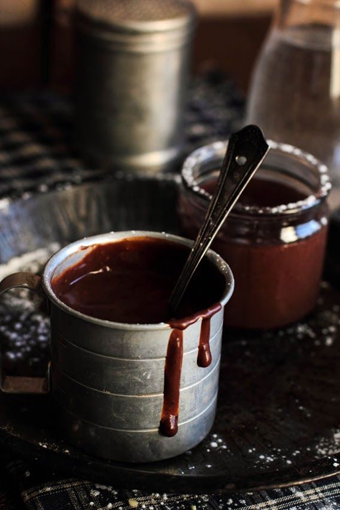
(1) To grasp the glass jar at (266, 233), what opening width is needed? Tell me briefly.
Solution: Edge to edge, the glass jar at (266, 233) spans 69mm.
